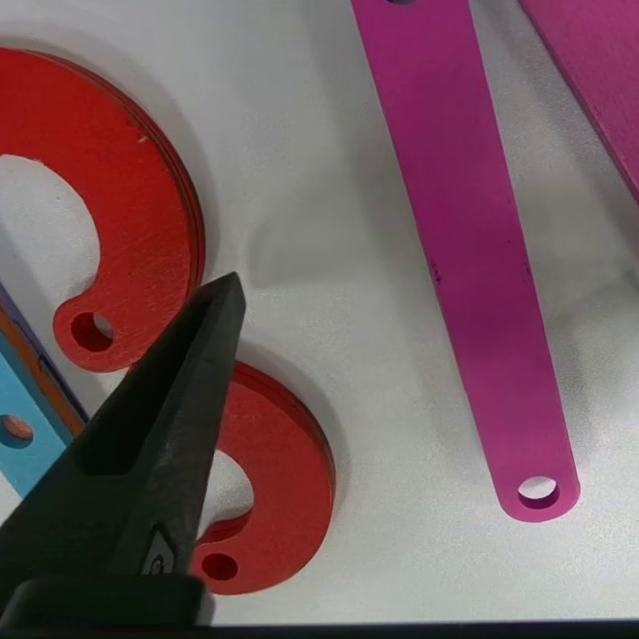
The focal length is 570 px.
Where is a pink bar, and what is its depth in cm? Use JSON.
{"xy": [418, 36], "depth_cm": 10.1}
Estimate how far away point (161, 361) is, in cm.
9.4
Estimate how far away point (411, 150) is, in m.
0.108
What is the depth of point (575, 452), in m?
0.143
